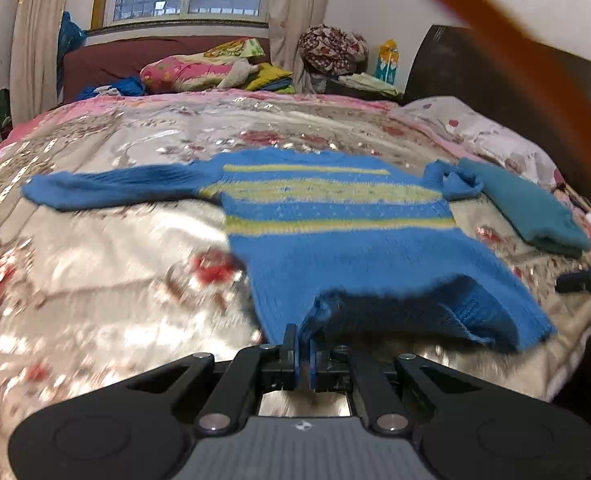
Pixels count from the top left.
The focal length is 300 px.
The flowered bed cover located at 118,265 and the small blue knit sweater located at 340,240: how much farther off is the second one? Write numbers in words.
Seven centimetres.
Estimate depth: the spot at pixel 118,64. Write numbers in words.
One hundred sixty-three centimetres.
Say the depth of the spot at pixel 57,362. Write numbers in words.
Sixteen centimetres.
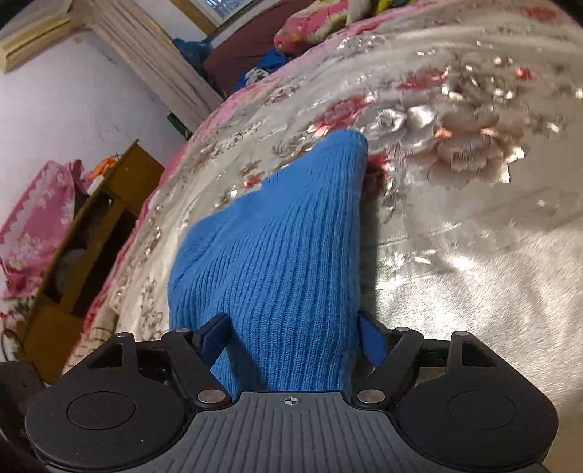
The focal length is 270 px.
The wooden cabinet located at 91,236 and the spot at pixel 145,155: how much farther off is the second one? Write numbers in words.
Twenty-eight centimetres.
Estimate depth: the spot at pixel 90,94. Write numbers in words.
One hundred forty-six centimetres.
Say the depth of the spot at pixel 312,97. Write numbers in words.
Forty-five centimetres.
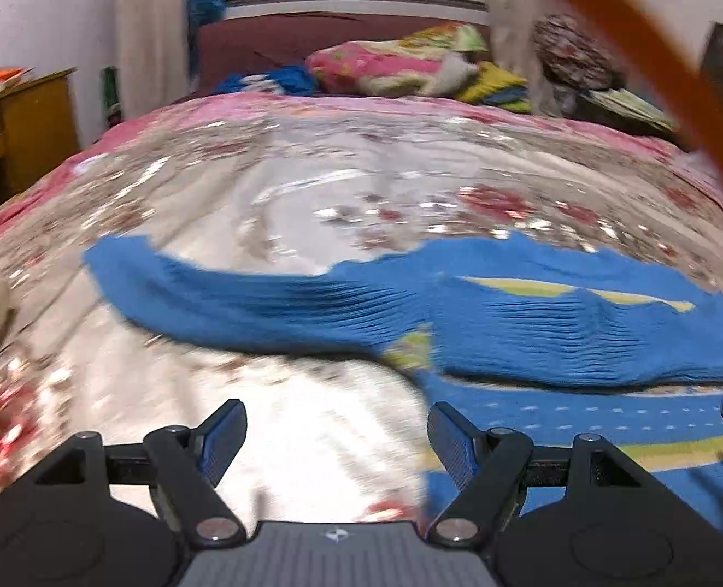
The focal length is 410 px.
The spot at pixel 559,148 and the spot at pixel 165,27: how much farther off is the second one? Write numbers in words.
Eighty-six centimetres.
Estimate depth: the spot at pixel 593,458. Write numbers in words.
Eight centimetres.
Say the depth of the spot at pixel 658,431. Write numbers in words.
Twenty-one centimetres.
